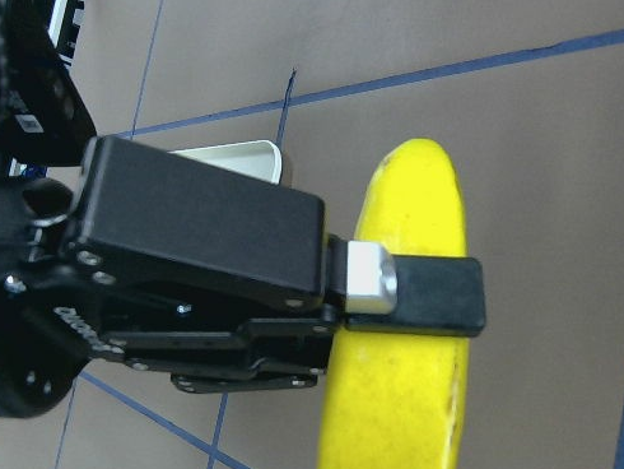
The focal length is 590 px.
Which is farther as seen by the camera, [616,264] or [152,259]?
[616,264]

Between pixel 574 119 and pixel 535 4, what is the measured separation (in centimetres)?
10.7

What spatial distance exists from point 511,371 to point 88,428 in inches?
26.59

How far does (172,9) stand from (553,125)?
0.72 m

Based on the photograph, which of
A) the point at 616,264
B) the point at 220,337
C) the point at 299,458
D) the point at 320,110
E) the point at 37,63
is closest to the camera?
the point at 220,337

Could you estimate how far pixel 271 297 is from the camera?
0.14 meters

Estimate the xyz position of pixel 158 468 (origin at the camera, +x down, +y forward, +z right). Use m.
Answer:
(0.284, 0.698, -0.186)

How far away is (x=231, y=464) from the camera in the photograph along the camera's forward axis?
23.73 inches

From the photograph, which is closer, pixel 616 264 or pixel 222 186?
pixel 222 186

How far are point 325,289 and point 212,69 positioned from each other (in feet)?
2.36

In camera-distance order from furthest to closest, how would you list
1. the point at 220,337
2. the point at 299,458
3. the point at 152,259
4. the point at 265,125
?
the point at 265,125 > the point at 299,458 > the point at 220,337 > the point at 152,259

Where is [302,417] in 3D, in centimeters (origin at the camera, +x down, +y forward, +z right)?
(17.1, 54.3, -0.9)

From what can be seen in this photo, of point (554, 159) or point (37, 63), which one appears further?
point (554, 159)

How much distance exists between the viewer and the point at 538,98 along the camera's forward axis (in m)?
0.44

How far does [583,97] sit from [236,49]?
0.49m

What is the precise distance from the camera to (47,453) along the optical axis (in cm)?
93.8

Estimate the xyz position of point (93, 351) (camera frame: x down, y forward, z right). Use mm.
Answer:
(37, 182, -69)

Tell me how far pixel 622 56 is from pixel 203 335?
1.215 ft

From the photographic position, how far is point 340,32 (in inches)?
24.83

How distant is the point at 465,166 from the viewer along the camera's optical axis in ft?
1.57

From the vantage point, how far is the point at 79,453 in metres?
0.86

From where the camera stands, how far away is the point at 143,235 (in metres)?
0.13

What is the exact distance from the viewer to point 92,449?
2.723ft
